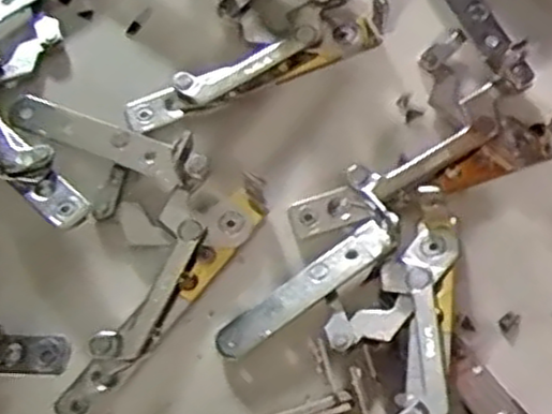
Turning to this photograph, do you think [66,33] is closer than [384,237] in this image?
No

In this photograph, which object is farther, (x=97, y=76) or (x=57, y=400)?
(x=97, y=76)

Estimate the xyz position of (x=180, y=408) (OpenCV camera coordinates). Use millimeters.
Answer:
(-47, 98, 399)

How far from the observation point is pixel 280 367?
405 mm

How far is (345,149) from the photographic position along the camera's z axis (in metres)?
0.441

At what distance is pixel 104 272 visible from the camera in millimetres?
414

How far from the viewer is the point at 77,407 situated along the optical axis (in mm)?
393

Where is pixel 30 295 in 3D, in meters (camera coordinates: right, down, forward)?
(-0.121, 0.044, 0.406)

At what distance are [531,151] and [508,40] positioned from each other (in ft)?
0.206

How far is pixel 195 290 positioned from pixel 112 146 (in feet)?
0.280

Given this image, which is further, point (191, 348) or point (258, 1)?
point (258, 1)

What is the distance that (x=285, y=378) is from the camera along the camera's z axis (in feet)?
1.326

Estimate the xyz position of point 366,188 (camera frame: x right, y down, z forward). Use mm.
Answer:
(46, -10, 416)

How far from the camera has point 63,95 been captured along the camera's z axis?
1.436ft

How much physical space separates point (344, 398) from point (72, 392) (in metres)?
0.131

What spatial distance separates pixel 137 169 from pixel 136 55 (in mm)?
71

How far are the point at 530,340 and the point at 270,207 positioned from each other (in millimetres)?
147

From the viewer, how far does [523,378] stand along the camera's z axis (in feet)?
1.309

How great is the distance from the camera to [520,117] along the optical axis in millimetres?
428

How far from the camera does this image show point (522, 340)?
15.85 inches

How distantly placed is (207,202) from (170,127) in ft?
0.143
